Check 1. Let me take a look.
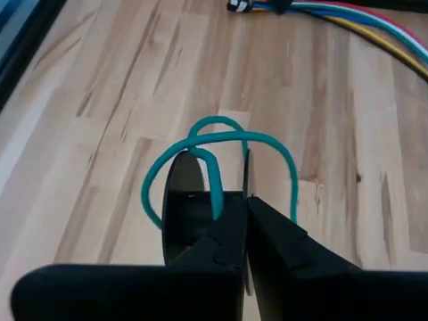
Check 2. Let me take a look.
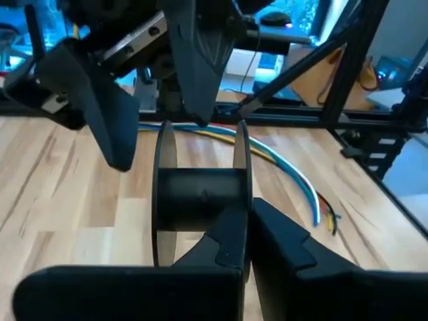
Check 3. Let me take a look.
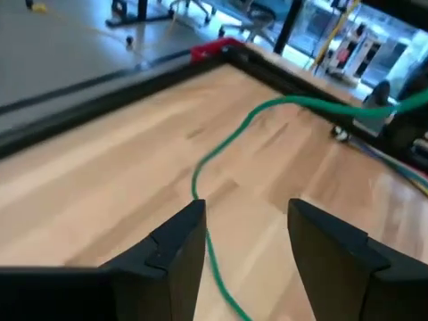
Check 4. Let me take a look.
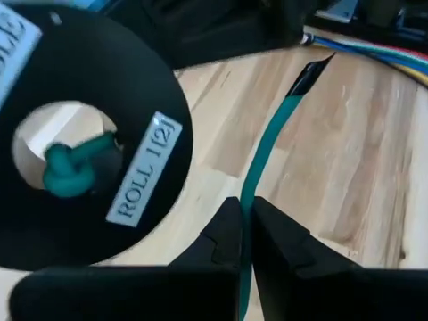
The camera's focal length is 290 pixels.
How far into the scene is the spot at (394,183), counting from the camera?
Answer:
30.2 centimeters.
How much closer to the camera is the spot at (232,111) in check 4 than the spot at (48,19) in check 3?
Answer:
198.4 centimeters.
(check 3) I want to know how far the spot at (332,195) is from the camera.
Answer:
40.5 centimeters.
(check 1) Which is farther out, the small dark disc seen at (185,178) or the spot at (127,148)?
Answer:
The spot at (127,148).
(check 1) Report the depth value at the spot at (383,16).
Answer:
41.9 centimeters.
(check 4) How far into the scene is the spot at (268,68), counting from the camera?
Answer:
39.1 centimeters.
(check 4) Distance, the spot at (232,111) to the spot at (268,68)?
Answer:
9.1 centimeters.
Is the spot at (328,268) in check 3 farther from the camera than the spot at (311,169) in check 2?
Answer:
Nope.
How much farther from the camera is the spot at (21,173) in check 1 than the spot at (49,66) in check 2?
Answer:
16.5 centimeters.
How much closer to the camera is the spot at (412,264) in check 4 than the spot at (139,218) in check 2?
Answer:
12.6 centimeters.
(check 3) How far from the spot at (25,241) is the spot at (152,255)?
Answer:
25.1 centimeters.
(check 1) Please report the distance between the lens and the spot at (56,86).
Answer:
38.1 centimeters.
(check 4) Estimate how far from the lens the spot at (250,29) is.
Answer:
10.5 centimeters.
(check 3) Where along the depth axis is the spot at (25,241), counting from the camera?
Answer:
25.4 centimeters.
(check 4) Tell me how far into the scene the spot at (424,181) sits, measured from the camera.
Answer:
30.3 centimeters.
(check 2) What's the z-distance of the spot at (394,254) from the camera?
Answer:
39.3 centimeters.
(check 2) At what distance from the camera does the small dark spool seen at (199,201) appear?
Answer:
11.4 centimeters.
